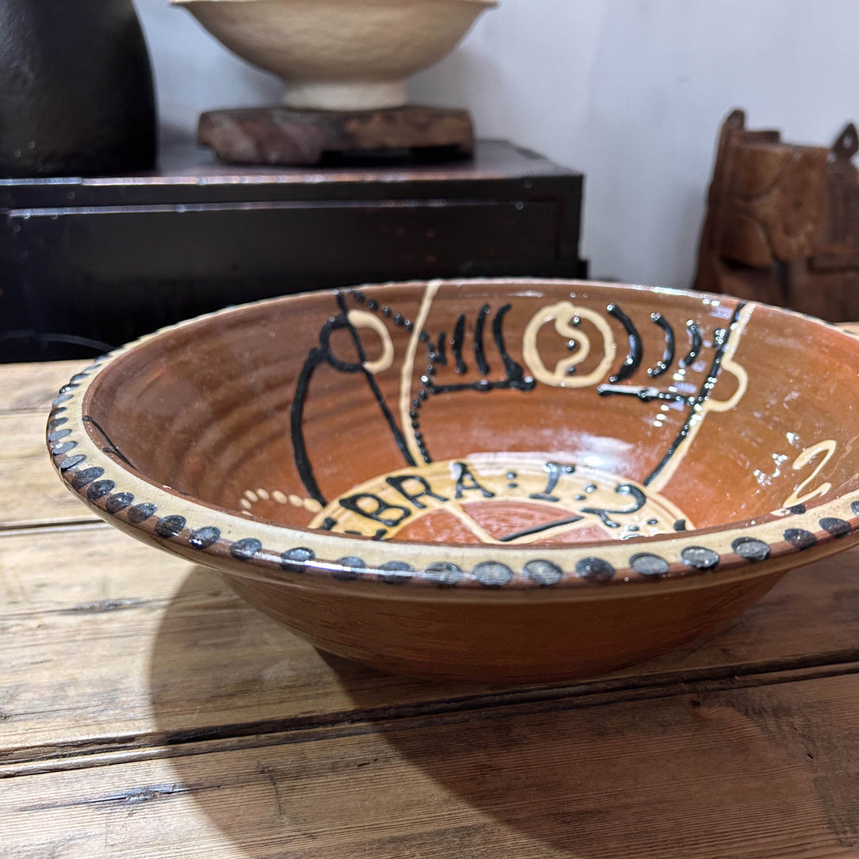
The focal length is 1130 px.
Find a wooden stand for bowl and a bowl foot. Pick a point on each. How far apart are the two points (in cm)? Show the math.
Wooden stand for bowl: pixel (334, 134), depth: about 85.8 cm
Bowl foot: pixel (345, 94), depth: about 87.5 cm
Gap in the image plane: about 3.6 cm
Depth gap = 87.5 - 85.8 = 1.7 cm
Total distance = sqrt(gap in the image plane^2 + depth gap^2) = sqrt(3.6^2 + 1.7^2) = 4.0 cm
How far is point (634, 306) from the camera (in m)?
0.59
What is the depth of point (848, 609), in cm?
46.9
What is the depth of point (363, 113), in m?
0.87
